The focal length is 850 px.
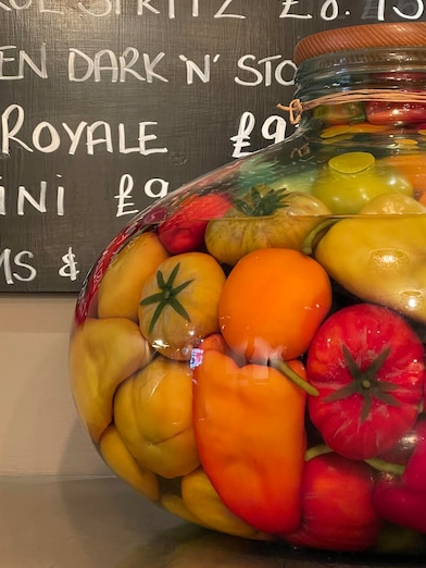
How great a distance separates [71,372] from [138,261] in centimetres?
11

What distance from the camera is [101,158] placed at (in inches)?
35.5

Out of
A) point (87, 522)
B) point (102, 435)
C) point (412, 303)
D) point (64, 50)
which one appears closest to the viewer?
point (412, 303)

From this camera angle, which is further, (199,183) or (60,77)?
(60,77)

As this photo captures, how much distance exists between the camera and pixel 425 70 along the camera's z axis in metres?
0.61

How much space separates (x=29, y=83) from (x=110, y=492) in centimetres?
43

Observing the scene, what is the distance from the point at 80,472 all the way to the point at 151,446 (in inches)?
15.2

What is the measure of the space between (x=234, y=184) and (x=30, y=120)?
36 centimetres

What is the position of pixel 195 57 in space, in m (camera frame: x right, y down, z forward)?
(-0.02, -0.24, 0.90)

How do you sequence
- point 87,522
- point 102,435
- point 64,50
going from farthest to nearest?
point 64,50, point 87,522, point 102,435

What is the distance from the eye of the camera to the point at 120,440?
23.1 inches

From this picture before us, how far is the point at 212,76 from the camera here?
900mm

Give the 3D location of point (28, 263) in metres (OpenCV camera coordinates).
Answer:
(-0.20, -0.02, 0.90)

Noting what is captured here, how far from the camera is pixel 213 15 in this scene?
90 cm

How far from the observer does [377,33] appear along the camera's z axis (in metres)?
0.60

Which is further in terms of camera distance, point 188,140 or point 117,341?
point 188,140

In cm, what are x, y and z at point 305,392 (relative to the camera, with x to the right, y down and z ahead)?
(5, 6, 50)

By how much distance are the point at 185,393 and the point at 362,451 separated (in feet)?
0.37

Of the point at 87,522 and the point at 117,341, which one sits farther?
the point at 87,522

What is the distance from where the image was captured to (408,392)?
0.49 m

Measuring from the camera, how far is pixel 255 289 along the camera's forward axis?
52 cm

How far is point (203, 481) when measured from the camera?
21.5 inches

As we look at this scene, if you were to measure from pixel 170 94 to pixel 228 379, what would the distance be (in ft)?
1.53
